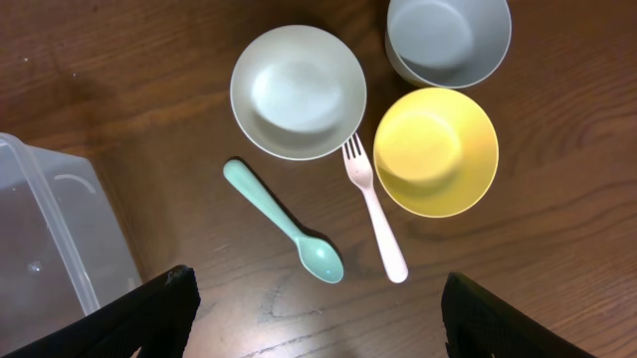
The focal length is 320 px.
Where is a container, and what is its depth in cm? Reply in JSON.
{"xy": [67, 264], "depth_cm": 20.7}
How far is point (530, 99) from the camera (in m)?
0.349
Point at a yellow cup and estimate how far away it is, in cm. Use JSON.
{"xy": [436, 139], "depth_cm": 33.7}
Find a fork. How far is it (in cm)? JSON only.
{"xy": [354, 155], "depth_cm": 33.1}
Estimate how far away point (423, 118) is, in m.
0.334
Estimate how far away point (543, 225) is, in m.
0.349
